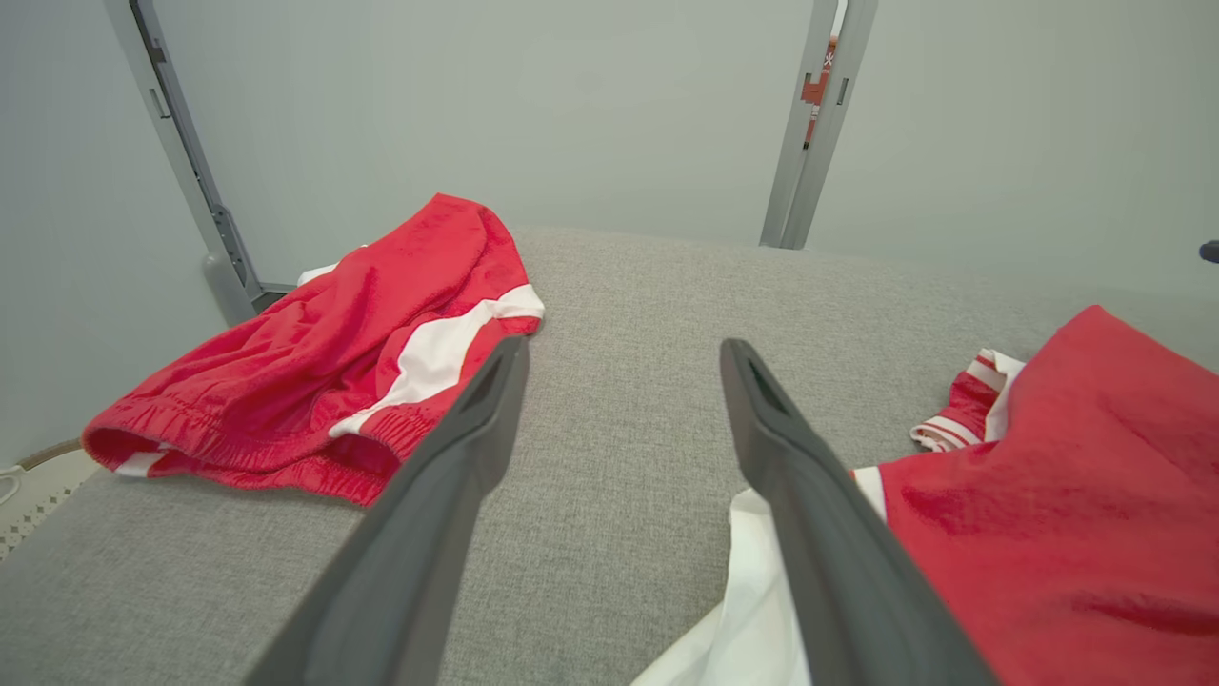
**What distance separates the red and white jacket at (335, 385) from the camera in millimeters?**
249

